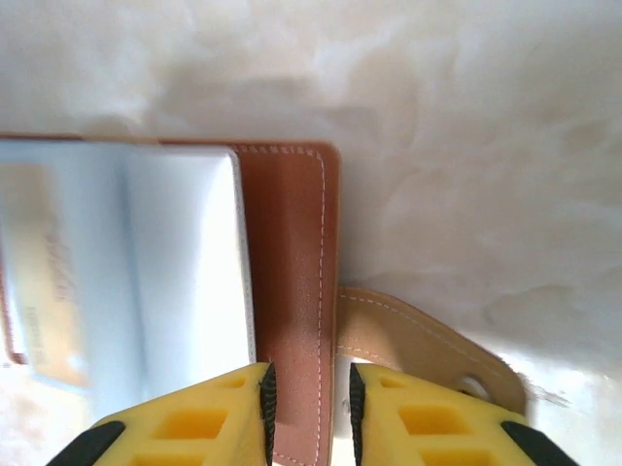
Seen from the camera, point (411,59) lies at a depth of 3.8 inches.
The range from the camera to point (367,282) is 4.5 inches.
From the viewpoint of this photo, point (590,165) is 3.5 inches away.
As for point (568,143) and point (60,321), the farther away is point (60,321).
Between point (104,109) and point (201,337), the one closer to the camera is point (201,337).
